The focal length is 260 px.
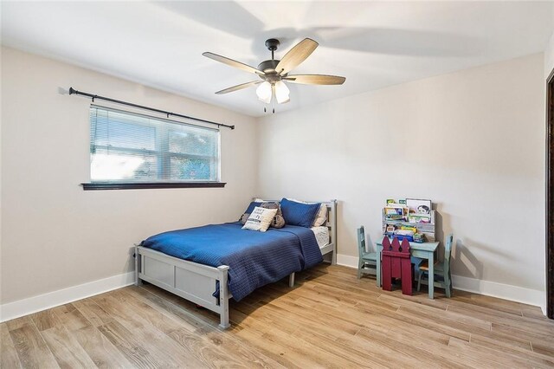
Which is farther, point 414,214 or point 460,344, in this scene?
point 414,214

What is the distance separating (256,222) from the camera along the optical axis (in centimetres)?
350

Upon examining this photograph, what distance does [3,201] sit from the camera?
2320mm

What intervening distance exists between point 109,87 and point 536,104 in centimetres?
441

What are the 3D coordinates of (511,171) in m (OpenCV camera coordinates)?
(2.35, -0.13, 2.65)

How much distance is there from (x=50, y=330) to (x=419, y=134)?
162 inches

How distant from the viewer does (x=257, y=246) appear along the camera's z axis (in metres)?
2.63

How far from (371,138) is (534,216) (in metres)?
1.82

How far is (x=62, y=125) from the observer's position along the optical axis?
2656 millimetres

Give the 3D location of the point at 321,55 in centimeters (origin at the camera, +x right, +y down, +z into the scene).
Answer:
(43, -123, 253)

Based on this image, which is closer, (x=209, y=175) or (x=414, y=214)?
(x=414, y=214)

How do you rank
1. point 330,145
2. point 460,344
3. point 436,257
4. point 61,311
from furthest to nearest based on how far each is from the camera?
1. point 330,145
2. point 436,257
3. point 61,311
4. point 460,344

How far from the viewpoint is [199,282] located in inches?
94.2

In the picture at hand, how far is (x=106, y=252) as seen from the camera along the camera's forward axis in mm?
2938

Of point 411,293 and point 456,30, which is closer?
point 456,30

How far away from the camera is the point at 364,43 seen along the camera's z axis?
2.32 meters

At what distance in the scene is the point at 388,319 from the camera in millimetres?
2301

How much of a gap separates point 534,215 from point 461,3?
2.10m

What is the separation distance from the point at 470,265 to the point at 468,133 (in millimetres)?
1423

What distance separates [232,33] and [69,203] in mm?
2316

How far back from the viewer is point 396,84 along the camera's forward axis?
3.30 meters

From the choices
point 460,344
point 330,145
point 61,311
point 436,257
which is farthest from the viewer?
point 330,145

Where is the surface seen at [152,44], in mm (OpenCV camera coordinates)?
(-1095, -1233, 2334)
